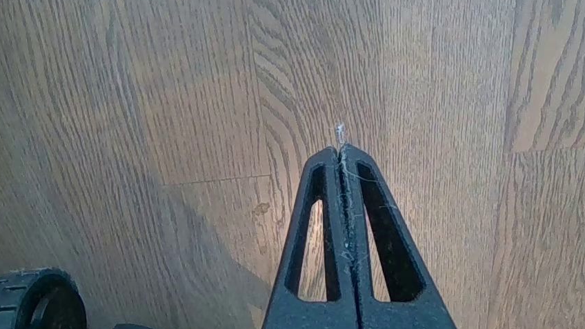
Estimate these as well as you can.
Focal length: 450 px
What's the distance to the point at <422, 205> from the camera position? 48.4 centimeters
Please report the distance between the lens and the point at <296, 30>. 42.5 centimeters
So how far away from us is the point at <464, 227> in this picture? 49.2 centimeters
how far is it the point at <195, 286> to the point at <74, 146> 21.2 centimeters
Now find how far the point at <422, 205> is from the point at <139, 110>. 31.8 centimeters
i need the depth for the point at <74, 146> 47.7 centimeters
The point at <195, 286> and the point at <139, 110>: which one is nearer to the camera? the point at <139, 110>
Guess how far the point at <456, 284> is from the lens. 52.0 centimeters
